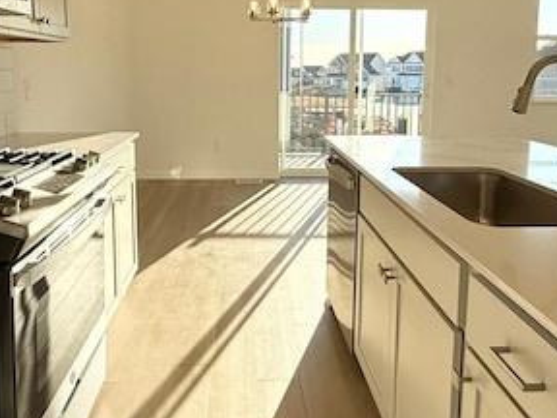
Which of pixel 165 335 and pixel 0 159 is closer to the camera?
pixel 0 159

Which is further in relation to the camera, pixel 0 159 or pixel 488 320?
pixel 0 159

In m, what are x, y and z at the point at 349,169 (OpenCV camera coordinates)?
(0.30, -0.18, 2.19)

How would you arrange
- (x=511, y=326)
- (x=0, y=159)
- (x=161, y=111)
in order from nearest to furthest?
(x=511, y=326) → (x=0, y=159) → (x=161, y=111)

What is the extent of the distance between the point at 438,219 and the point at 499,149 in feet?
4.24

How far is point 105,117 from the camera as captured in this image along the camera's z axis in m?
4.43

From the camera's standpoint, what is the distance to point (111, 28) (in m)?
4.47

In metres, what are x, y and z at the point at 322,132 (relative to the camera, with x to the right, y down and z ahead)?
(0.50, -0.92, 5.89)

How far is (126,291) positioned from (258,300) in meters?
0.70

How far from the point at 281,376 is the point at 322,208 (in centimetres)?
255

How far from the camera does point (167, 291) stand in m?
2.95

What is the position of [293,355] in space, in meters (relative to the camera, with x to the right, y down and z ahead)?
(0.06, 0.62, 2.39)

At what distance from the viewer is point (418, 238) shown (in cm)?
138

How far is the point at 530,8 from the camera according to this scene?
5.44 m

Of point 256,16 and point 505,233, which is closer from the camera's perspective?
point 505,233

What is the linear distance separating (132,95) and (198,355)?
373 centimetres

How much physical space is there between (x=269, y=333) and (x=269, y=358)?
0.67ft

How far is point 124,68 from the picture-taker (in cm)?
502

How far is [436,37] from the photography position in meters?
5.47

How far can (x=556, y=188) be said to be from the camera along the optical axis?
1624 millimetres

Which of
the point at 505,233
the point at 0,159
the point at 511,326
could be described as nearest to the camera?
the point at 511,326

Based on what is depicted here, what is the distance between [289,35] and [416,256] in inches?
177

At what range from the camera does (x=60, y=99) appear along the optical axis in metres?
3.33
